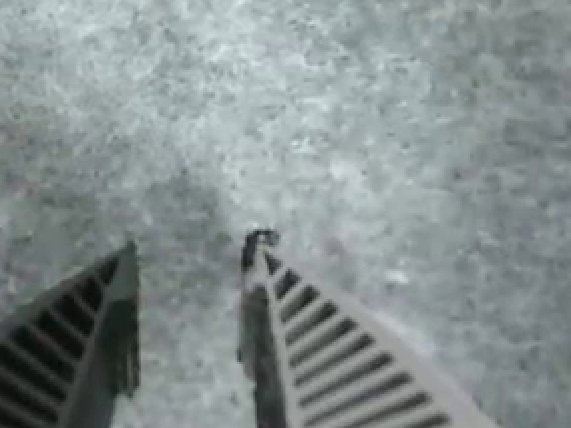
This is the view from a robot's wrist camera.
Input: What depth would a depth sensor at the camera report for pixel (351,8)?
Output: 13.7 centimetres
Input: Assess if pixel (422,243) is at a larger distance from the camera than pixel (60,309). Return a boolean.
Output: true
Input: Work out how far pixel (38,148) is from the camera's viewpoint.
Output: 13.2 centimetres
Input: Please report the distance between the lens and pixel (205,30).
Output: 13.5 centimetres
